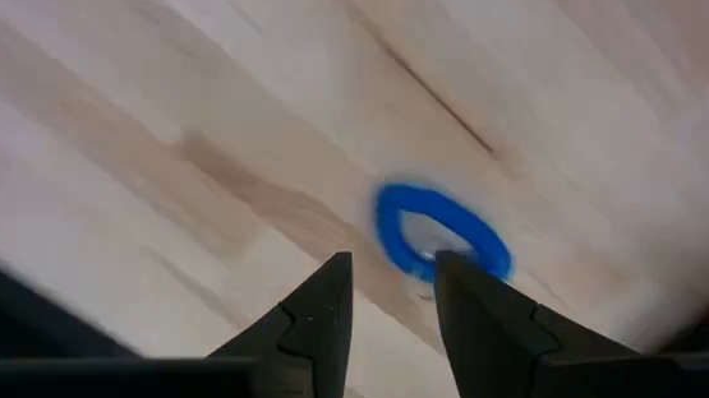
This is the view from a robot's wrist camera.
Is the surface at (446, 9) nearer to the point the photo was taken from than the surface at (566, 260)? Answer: yes
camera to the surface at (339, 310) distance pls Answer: 7.8 centimetres
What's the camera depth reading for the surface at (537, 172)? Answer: 16.6 centimetres
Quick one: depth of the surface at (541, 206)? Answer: 17.1 centimetres
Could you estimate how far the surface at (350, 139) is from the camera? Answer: 16.5 centimetres
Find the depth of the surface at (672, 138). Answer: 15.9 centimetres
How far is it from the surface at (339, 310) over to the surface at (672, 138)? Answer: 15.7 centimetres
